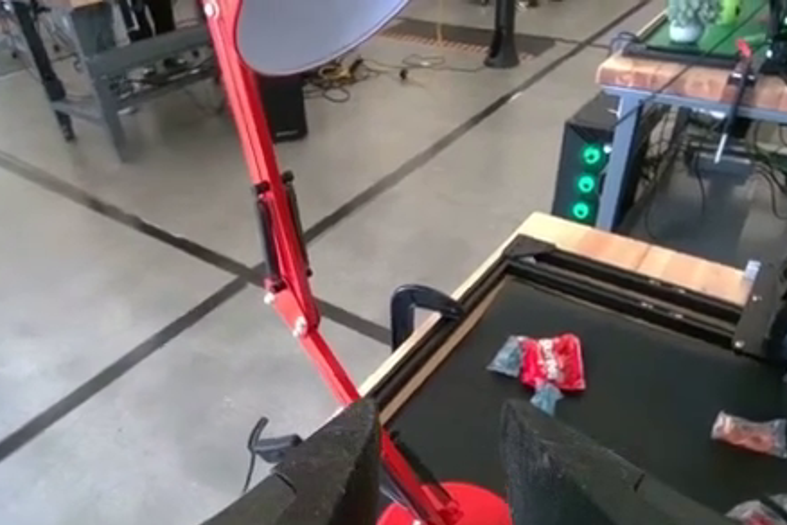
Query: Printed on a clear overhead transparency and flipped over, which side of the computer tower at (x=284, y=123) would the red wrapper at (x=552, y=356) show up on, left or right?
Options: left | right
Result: left
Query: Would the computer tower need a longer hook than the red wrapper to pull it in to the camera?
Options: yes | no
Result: yes
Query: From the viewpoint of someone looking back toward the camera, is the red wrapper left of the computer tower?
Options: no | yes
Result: yes
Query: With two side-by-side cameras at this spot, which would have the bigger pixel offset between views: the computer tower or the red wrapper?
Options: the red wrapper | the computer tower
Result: the red wrapper
